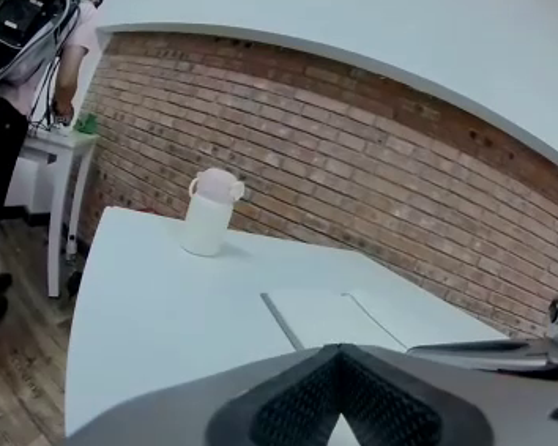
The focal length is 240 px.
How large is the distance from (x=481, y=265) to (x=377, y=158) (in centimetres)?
61.2

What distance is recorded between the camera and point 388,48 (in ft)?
2.213

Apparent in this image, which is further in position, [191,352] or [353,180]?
[353,180]

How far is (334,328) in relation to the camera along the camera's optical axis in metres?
0.306

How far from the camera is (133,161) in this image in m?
1.233

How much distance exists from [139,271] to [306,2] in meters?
1.091

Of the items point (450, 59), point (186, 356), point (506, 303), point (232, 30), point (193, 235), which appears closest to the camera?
point (186, 356)

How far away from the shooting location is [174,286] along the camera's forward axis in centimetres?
28.7

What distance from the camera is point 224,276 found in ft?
1.159

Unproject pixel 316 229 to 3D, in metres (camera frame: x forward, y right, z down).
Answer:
(0.932, 0.145, 0.025)

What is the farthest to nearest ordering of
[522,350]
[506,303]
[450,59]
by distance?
[506,303], [450,59], [522,350]

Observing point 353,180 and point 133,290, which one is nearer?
point 133,290

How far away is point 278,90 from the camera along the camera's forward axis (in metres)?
0.957

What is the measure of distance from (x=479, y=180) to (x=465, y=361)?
93.2 centimetres

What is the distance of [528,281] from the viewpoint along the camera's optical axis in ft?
2.118

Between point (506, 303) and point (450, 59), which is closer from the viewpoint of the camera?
point (450, 59)

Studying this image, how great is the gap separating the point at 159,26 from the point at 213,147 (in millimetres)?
814

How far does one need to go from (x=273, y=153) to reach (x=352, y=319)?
77.9 cm

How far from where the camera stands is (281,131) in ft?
3.147

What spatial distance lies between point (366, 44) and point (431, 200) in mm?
640

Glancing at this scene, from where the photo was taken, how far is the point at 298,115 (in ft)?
3.060

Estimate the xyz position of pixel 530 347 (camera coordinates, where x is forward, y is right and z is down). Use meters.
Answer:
(0.092, 0.160, 0.086)

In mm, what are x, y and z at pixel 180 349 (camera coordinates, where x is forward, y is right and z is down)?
(197, -90, 109)
